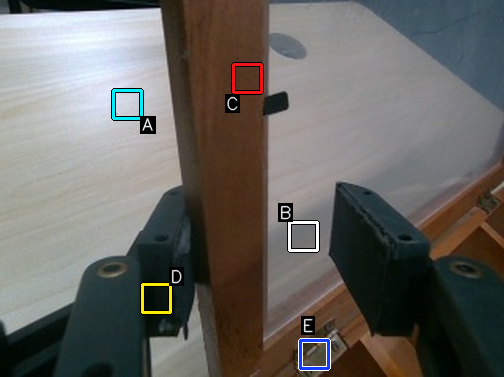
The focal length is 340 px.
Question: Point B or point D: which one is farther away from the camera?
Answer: point B

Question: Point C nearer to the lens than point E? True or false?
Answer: true

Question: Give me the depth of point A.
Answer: around 249 mm

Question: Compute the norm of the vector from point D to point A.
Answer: around 211 mm

